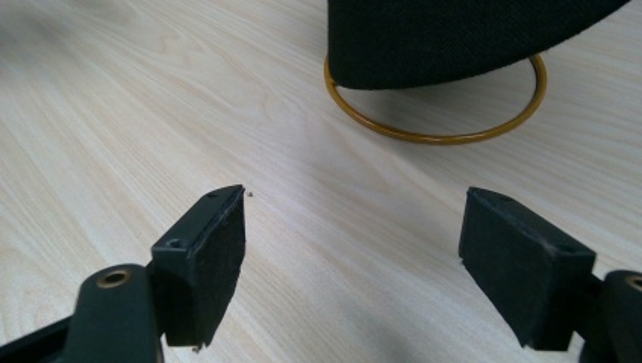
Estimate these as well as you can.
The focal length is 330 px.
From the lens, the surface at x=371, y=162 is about 20.2 cm away.
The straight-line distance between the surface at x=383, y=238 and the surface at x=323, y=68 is 15.0 cm.
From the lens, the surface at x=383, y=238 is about 17.2 cm away.
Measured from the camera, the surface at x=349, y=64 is 14.3 cm away.
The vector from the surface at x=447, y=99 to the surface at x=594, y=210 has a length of 10.7 cm.
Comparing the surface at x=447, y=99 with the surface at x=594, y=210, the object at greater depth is the surface at x=447, y=99.
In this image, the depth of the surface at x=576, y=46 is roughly 24.9 cm.
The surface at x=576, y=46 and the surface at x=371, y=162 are 19.4 cm apart.
